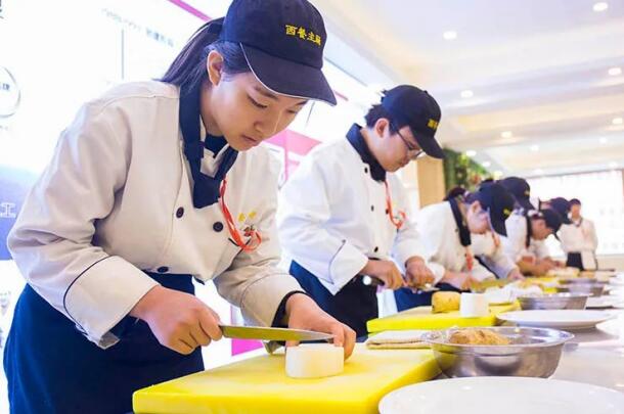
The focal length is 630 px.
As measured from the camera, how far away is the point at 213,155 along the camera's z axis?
133 centimetres

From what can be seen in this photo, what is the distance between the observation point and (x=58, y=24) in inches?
99.9

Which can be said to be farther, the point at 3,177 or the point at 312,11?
the point at 3,177

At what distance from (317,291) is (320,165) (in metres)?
0.50

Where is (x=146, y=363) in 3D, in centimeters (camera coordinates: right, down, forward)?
(-33, 31, 124)

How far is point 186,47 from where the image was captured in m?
1.35

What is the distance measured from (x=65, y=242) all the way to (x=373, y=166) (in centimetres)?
168

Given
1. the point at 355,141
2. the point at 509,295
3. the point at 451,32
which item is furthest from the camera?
the point at 451,32

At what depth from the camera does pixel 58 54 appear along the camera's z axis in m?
2.54

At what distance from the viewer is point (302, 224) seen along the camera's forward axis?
239cm

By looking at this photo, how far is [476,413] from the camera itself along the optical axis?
2.43 feet

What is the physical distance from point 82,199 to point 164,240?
0.18 m

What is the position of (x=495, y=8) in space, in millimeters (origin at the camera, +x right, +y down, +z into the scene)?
(1651, -1784, 5637)

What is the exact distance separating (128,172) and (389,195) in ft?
5.55

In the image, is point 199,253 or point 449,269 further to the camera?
point 449,269

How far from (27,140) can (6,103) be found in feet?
0.51

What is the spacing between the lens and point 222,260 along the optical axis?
1423mm

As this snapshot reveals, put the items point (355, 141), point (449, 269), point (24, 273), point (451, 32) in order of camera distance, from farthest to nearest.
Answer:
point (451, 32) → point (449, 269) → point (355, 141) → point (24, 273)

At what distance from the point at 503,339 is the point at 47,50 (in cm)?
214

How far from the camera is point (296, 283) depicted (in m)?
1.42

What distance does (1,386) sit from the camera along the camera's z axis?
2.27m

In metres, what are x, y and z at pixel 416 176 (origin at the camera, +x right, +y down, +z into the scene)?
(1.52, -0.44, 9.08)

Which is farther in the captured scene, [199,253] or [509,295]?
[509,295]
